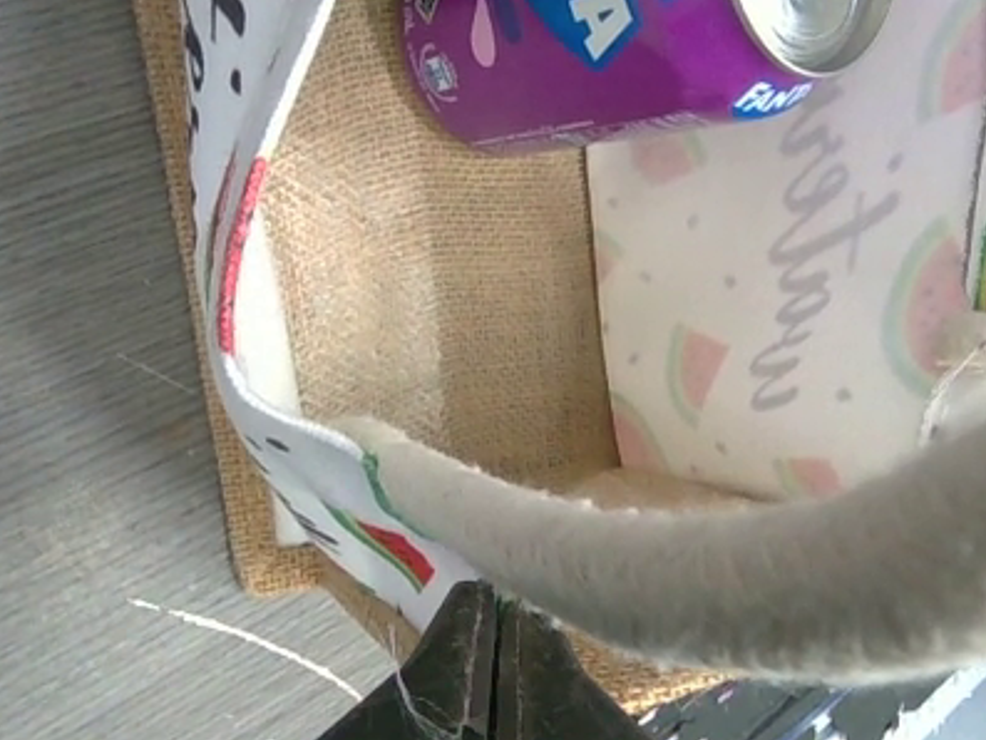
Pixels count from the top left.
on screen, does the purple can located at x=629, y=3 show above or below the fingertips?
above
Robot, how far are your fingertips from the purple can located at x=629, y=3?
around 124 millimetres
